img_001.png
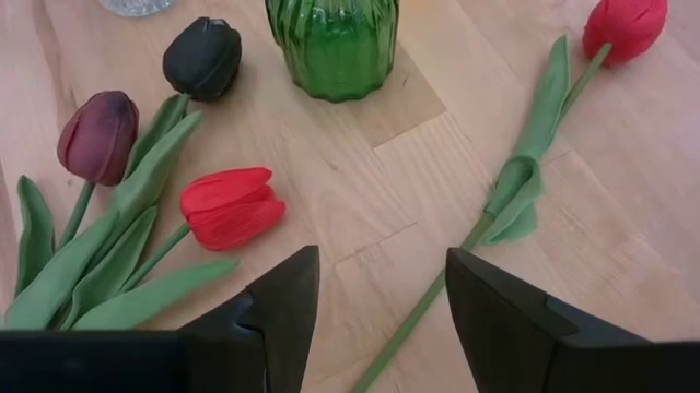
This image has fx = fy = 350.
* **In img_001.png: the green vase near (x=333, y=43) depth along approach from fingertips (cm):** 7.9
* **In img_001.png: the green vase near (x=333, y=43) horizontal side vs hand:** left
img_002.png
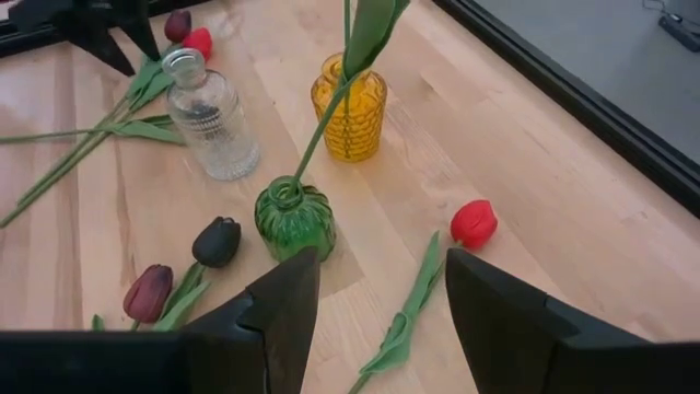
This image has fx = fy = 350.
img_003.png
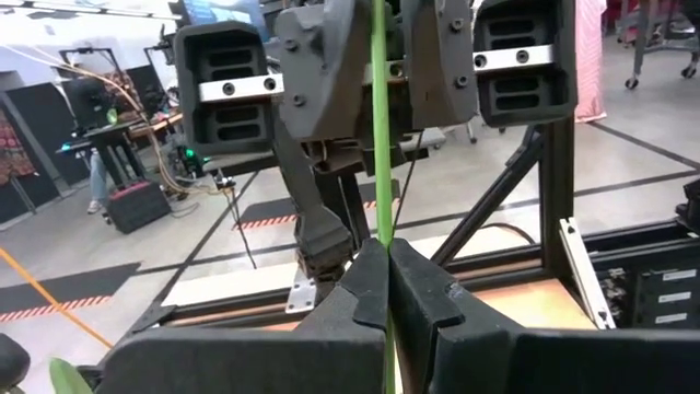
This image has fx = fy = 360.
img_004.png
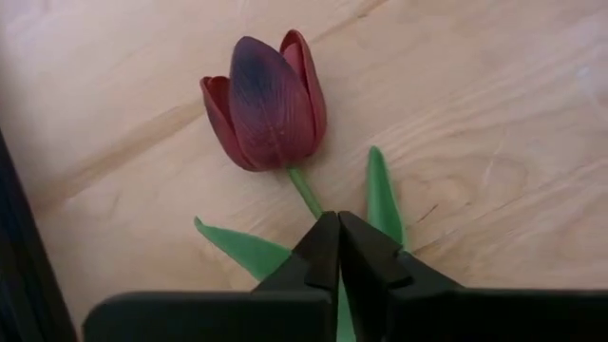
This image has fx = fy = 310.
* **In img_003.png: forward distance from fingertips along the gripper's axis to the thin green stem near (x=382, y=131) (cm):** 1.9
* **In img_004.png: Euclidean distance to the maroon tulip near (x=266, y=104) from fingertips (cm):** 4.9
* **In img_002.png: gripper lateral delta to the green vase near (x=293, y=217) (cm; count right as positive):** -5.6
